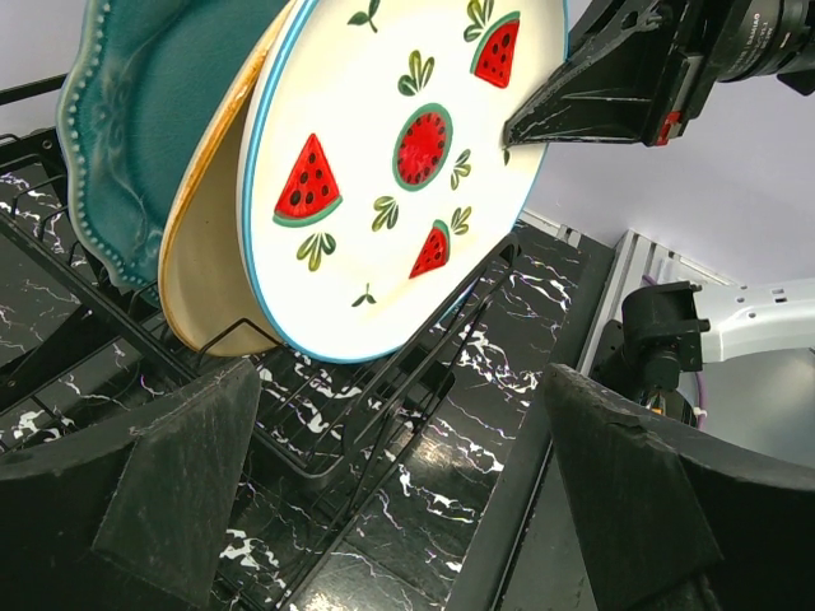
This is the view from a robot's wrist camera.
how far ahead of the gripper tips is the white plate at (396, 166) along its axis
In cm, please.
11.5

